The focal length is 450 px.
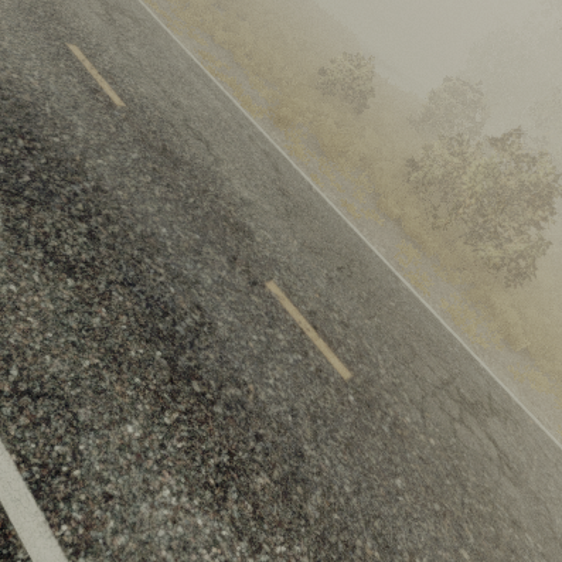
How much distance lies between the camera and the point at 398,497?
5.10 m

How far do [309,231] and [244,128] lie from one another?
3.37 m

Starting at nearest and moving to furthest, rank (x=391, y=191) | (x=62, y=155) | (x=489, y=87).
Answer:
(x=62, y=155) < (x=391, y=191) < (x=489, y=87)

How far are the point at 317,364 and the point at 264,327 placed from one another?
0.85m

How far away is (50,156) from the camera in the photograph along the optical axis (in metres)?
6.22

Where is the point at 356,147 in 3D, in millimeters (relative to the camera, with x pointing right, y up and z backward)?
(2283, 3970, -13106)

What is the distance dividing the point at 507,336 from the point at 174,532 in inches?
344

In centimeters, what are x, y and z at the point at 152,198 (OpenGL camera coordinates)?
(-175, 117, -663)

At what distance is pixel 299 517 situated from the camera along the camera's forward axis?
443cm

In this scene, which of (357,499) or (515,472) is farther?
(515,472)

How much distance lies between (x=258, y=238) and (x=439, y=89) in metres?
15.7

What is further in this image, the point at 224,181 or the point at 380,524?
the point at 224,181

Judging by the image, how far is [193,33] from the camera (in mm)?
13541

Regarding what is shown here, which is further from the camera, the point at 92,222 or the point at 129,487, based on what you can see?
the point at 92,222

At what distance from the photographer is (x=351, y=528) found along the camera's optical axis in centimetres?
459

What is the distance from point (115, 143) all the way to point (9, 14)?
3.35 m

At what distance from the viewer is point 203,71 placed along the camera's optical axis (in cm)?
1134

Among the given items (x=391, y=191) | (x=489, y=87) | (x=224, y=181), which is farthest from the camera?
(x=489, y=87)

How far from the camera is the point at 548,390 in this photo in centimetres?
926

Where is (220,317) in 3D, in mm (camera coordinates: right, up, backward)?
(-694, -434, -5690)

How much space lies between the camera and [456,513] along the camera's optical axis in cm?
534

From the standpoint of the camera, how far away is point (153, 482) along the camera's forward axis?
4095mm
